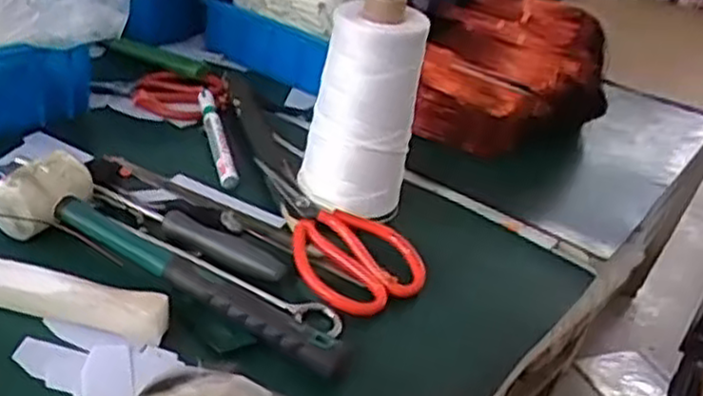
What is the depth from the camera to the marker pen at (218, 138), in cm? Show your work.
Opposite edges: (201, 90), (232, 189)
Physical span across the line of sight: about 9.4 cm
Span in pixels = sqrt((232 - 201)^2 + (189 - 90)^2) = 104 px
Focal length: about 750 px
Depth = focal length * physical span / span in pixels = 750 * 9.4 / 104 = 67.8 cm
